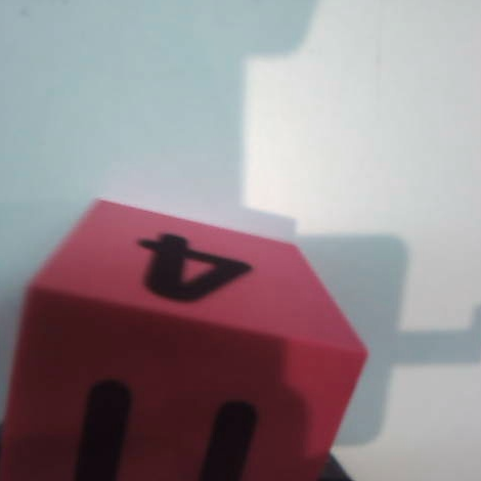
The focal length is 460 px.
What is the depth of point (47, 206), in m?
0.114
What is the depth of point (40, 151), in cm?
11.0
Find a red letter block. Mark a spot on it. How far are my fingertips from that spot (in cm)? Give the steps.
Where the fingertips would meet: pixel (155, 415), depth ≈ 9.6 cm
Red letter block: pixel (187, 352), depth ≈ 6.8 cm
Forward = object depth - fingertip depth = 6.8 - 9.6 = -2.8 cm
Right of the fingertips ≈ 0.7 cm
Down from the fingertips ≈ -2.0 cm
Total distance = √(forward² + right² + down²) = √((-2.8)² + 0.7² + (-2.0)²) = 3.5 cm
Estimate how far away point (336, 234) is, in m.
0.118
